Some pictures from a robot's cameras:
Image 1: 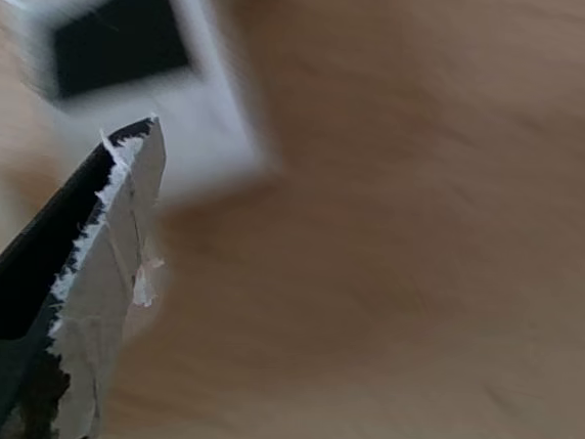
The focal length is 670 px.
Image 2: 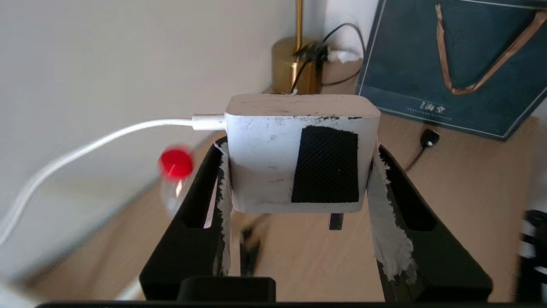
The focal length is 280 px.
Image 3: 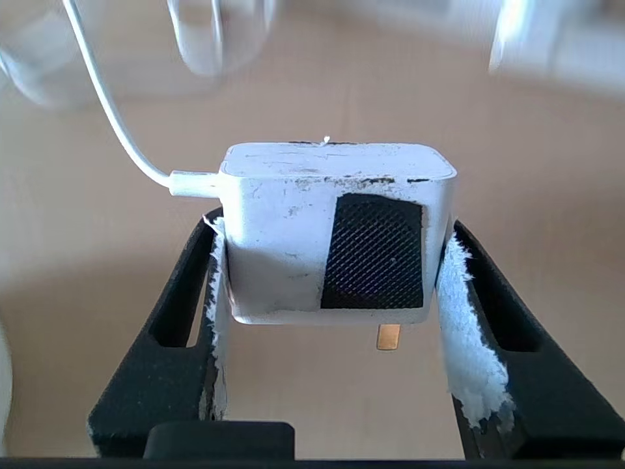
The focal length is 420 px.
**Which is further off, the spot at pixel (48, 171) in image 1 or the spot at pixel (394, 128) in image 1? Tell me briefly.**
I think the spot at pixel (48, 171) in image 1.

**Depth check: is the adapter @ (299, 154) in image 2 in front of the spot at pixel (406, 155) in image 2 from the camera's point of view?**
yes

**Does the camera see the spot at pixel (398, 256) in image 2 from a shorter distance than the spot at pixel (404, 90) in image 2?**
yes

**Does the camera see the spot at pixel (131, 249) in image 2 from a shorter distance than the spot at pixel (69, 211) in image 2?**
no

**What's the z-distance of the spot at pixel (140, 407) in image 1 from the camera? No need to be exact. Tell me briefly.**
That's 21 cm.

